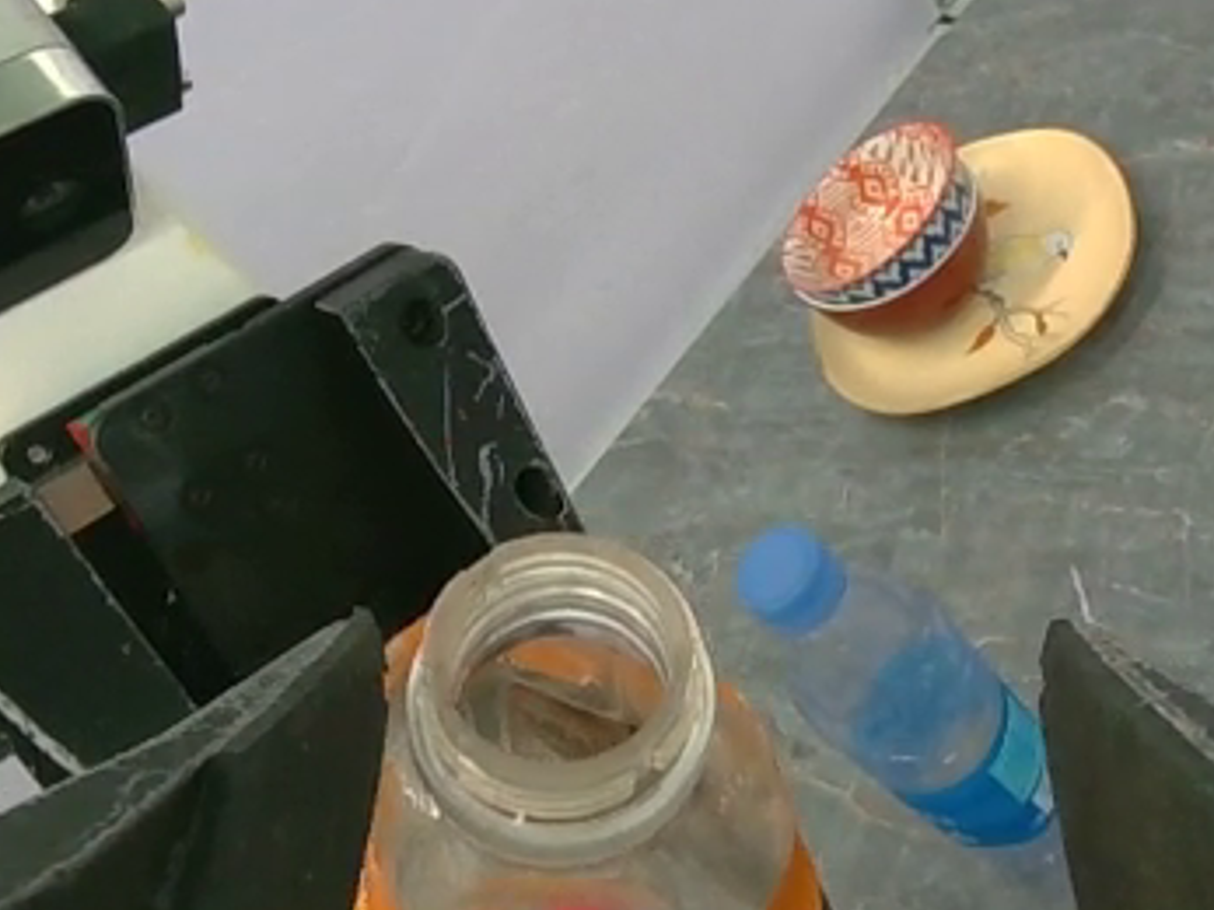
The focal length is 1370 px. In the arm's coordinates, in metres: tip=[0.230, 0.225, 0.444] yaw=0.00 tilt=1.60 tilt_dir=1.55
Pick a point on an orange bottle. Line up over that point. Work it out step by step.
Orange bottle: at (586, 904)
Spot straight below the gripper: (713, 652)
Offset right in the picture ≈ -0.018 m
Offset up in the picture ≈ -0.023 m
Picture right, in the arm's axes = (cos(yaw), sin(yaw)) = (cos(0.00), sin(0.00)) = (1.000, 0.000)
Picture up, in the arm's axes = (-sin(yaw), cos(yaw)) = (0.000, 1.000)
Move = offset right × picture right + offset up × picture up = -0.018 × (1.000, 0.000) + (-0.023) × (0.000, 1.000) = (-0.018, -0.023) m
Goal = tip + move = (0.230, 0.225) + (-0.018, -0.023) = (0.212, 0.202) m
Length of the move = √((-0.018)² + (-0.023)²) = 0.029 m
Lined up to begin with (within 0.02 m)? 0.029 ≥ 0.02, so no
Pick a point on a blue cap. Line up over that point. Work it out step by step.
Blue cap: at (788, 579)
Spot straight below the gripper: (713, 652)
Offset right in the picture ≈ -0.101 m (measured parallel to the ground, though from here the point appears right of the landing spot)
Offset up in the picture ≈ 0.184 m
Picture right, in the arm's axes = (cos(yaw), sin(yaw)) = (cos(0.00), sin(0.00)) = (1.000, 0.000)
Picture up, in the arm's axes = (-sin(yaw), cos(yaw)) = (0.000, 1.000)
Move = offset right × picture right + offset up × picture up = -0.101 × (1.000, 0.000) + 0.184 × (0.000, 1.000) = (-0.101, 0.184) m
Goal = tip + move = (0.230, 0.225) + (-0.101, 0.184) = (0.129, 0.409) m
Length of the move = √((-0.101)² + 0.184²) = 0.210 m
Lined up to begin with (within 0.02 m)? 0.210 ≥ 0.02, so no
